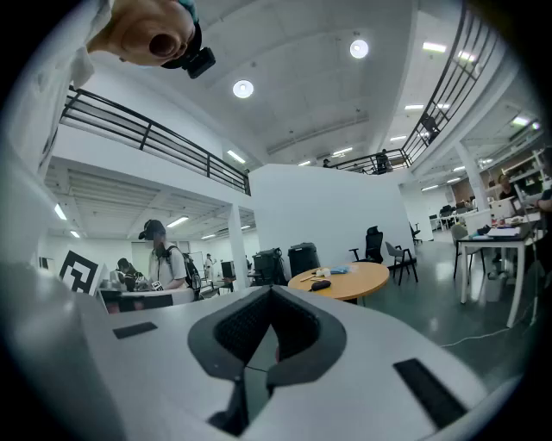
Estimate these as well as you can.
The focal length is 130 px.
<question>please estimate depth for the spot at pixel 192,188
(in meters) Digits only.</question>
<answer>2.15</answer>
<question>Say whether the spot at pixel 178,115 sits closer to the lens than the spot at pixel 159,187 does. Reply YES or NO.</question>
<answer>NO</answer>
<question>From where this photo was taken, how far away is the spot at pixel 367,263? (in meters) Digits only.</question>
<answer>1.24</answer>
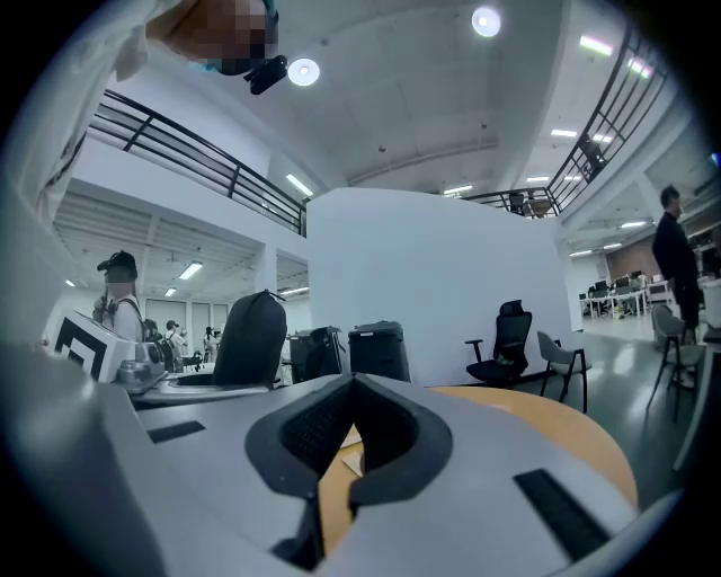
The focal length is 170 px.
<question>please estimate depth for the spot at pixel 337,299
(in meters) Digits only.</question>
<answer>2.56</answer>
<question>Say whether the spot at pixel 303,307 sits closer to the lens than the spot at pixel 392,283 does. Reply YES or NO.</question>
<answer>NO</answer>
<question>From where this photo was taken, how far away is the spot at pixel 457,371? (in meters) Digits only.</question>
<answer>1.81</answer>
